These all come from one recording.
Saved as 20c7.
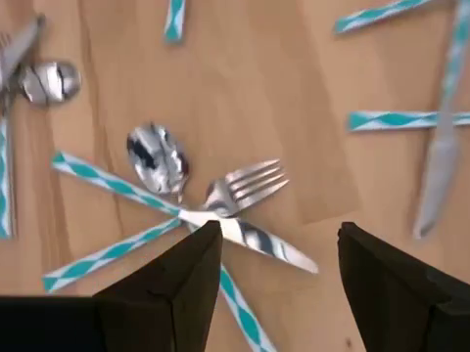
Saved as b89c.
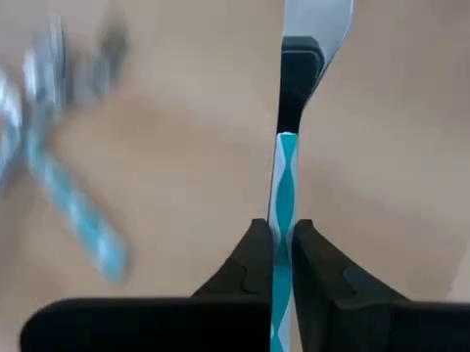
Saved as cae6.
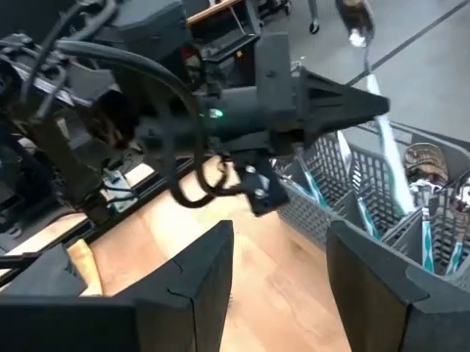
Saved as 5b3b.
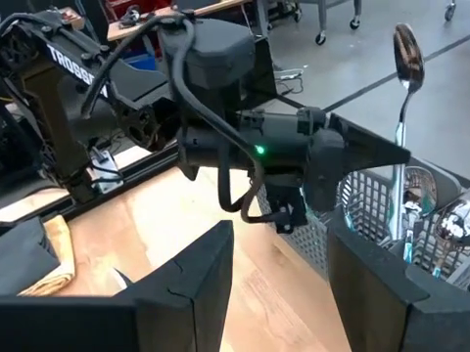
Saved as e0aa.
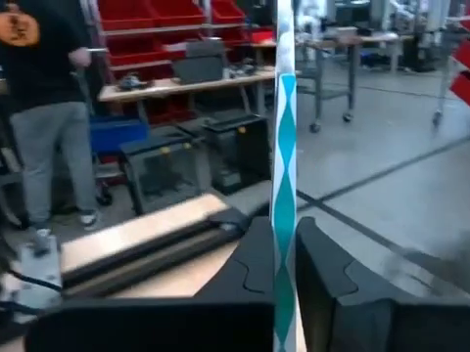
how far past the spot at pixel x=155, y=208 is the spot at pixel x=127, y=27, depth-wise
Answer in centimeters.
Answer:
84.2
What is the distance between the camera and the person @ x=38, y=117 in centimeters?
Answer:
179.2
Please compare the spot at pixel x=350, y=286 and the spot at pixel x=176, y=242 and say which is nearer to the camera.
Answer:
spot at pixel x=350, y=286
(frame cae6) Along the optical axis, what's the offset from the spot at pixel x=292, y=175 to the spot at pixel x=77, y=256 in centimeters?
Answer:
20.5
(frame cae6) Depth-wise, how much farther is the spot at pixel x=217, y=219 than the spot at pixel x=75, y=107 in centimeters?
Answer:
31.1
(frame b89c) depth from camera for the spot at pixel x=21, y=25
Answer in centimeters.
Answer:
29.5
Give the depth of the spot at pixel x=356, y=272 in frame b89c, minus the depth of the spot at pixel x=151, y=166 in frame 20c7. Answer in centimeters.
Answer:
-18.2
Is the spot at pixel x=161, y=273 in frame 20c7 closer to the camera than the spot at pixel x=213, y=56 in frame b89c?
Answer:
Yes.
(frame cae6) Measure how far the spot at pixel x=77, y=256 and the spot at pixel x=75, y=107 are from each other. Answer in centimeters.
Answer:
46.0
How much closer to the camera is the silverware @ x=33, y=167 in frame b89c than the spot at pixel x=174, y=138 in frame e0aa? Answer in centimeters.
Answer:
199.1
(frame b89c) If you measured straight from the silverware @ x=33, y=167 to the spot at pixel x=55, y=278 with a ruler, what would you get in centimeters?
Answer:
8.7
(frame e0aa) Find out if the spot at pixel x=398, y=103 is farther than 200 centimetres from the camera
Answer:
Yes.
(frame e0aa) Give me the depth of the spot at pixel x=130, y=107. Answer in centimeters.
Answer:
322.1
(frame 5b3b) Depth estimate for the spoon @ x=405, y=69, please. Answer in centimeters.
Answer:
25.5
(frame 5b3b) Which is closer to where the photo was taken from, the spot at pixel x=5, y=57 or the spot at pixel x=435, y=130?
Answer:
spot at pixel x=5, y=57
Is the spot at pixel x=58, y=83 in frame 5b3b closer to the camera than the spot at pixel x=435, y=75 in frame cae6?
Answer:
Yes.
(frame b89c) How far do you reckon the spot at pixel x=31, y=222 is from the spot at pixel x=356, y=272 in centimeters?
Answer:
25.2
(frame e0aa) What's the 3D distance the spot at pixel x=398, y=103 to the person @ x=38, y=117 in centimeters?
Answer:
440.2
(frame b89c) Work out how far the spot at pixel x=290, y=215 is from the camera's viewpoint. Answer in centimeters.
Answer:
9.9
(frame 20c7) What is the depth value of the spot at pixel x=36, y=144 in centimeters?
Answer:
28.1
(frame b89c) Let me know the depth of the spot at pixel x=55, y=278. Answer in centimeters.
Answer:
22.9
